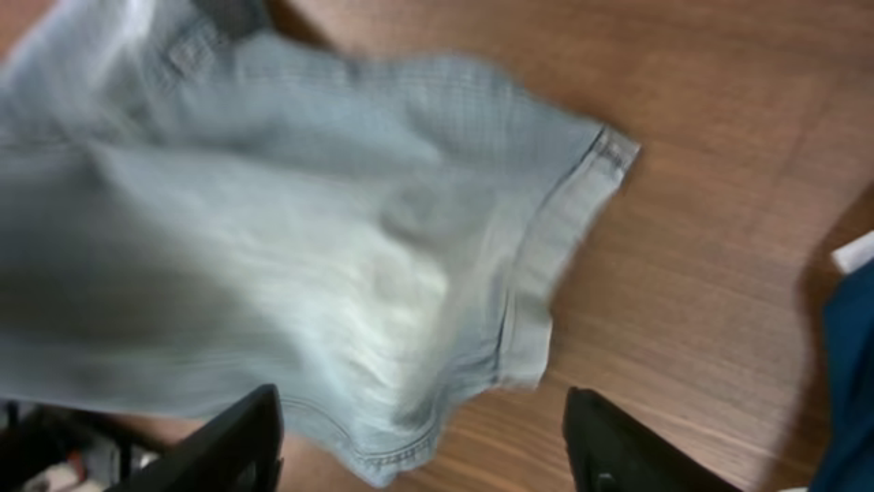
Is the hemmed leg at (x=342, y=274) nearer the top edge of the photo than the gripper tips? yes
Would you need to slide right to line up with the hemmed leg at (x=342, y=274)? no
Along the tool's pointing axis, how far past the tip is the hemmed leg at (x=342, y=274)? 21cm
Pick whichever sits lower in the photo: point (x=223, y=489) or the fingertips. point (x=223, y=489)
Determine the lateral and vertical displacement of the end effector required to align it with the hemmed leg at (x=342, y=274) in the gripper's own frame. 7cm left / 8cm down
